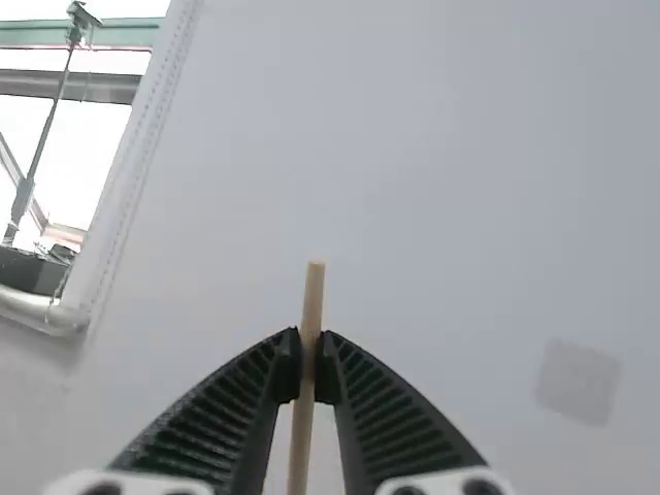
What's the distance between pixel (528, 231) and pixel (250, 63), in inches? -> ~14.3in
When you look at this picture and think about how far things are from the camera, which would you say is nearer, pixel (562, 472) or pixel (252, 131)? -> Pixel (562, 472)
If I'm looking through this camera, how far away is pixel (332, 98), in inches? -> ~19.6in
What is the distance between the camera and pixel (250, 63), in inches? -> ~21.4in
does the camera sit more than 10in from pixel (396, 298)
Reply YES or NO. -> YES
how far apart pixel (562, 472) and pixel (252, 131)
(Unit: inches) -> ~17.3in
